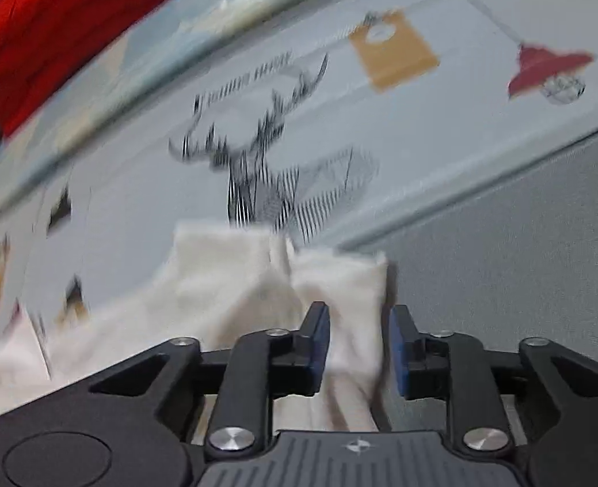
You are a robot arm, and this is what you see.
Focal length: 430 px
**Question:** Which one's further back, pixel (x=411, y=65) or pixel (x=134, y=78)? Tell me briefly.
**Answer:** My answer is pixel (x=134, y=78).

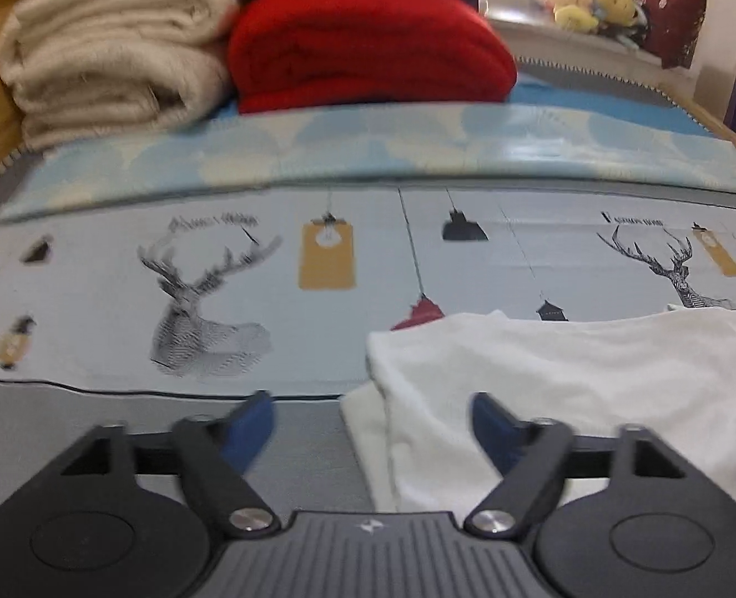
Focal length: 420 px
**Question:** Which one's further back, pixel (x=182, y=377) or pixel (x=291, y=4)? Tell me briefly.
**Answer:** My answer is pixel (x=291, y=4).

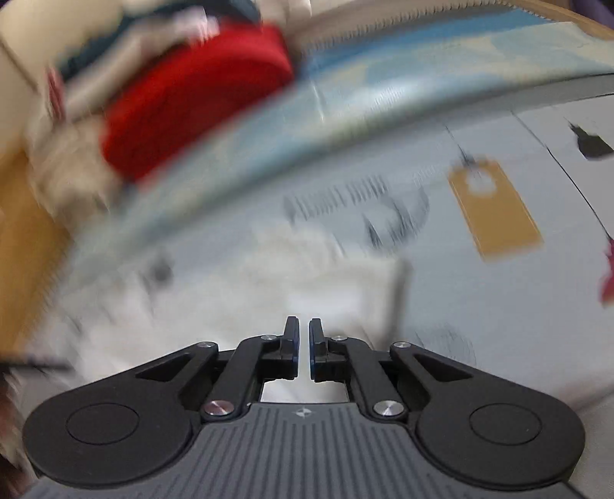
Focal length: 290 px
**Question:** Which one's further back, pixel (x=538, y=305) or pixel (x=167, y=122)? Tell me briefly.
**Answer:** My answer is pixel (x=167, y=122).

